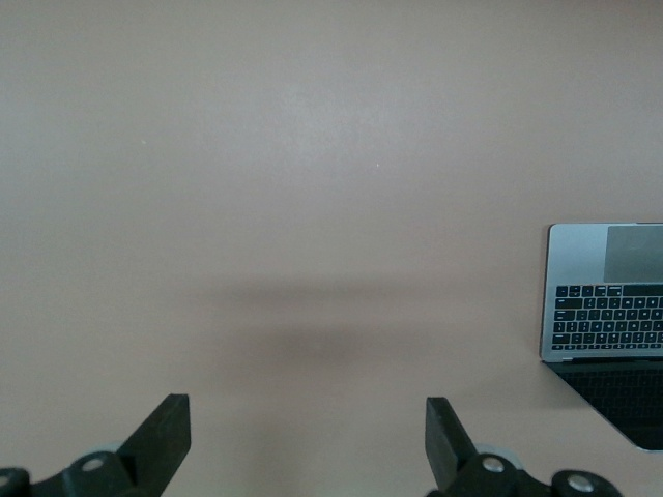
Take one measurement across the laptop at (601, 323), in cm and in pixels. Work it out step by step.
True span ≈ 26.5 cm
Endpoints: (601, 224), (601, 414)
Span in the image = 414 − 224 = 190 px
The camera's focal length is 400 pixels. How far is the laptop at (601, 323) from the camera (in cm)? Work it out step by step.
Depth = focal length × true span ÷ span in the image = 400 × 26.5 ÷ 190 = 55.8 cm
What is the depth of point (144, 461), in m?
0.12
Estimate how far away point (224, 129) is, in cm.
55.9
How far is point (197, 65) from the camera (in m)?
0.55
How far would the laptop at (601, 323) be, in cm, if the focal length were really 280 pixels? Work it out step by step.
Depth = focal length × true span ÷ span in the image = 280 × 26.5 ÷ 190 = 39.1 cm
